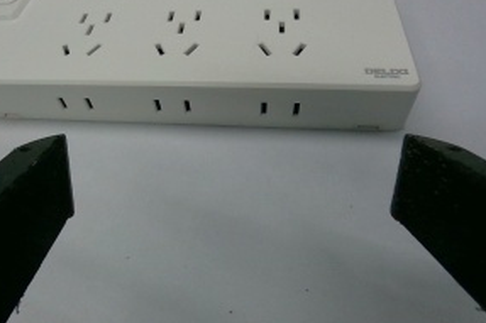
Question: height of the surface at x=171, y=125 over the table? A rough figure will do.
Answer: Roughly 0 cm.

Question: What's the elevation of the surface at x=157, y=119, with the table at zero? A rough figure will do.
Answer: Roughly 0 cm.

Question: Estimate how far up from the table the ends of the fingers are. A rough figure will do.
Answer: Roughly 3 cm.

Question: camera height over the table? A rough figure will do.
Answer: Roughly 13 cm.

